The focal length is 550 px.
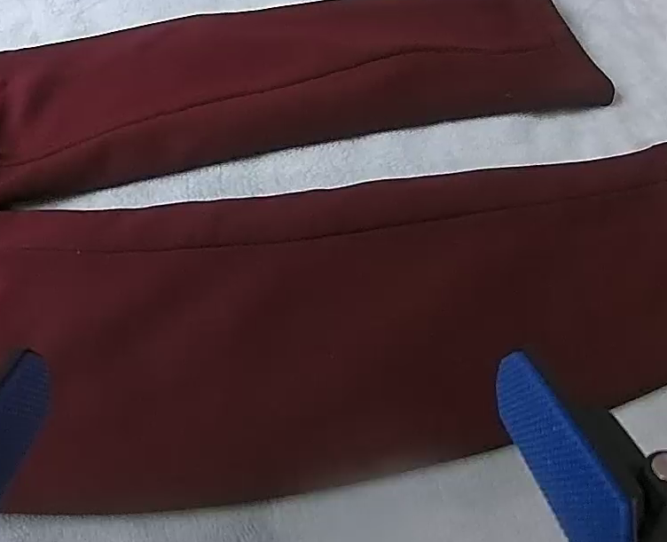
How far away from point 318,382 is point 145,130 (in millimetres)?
171

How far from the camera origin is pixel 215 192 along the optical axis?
278 mm

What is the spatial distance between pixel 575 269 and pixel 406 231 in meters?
0.087

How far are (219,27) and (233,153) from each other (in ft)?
0.396

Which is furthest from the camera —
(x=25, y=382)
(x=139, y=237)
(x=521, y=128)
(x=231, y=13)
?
(x=231, y=13)

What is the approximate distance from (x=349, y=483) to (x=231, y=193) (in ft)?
0.510

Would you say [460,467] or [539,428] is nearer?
[539,428]

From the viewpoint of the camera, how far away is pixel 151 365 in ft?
0.742

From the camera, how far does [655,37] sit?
35.3 cm

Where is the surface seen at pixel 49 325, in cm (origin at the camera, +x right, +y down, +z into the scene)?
(-13.2, 2.8, 23.2)

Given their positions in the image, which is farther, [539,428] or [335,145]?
[335,145]

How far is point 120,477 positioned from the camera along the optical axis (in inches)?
8.00

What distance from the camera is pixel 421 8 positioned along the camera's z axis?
349 millimetres

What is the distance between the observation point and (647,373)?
0.226 metres

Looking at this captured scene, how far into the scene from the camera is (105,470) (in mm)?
204

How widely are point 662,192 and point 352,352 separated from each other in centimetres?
20.1

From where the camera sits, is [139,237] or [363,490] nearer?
[363,490]

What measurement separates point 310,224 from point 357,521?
0.138 meters

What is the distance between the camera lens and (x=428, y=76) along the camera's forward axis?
12.03 inches

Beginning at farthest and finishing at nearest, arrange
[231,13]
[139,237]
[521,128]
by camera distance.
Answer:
[231,13], [521,128], [139,237]

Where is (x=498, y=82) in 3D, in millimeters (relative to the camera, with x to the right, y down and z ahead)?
(103, -111, 308)

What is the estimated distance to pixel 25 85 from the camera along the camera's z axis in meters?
0.323

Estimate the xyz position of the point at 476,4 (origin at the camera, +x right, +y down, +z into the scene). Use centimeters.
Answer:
(10.7, -18.5, 34.8)
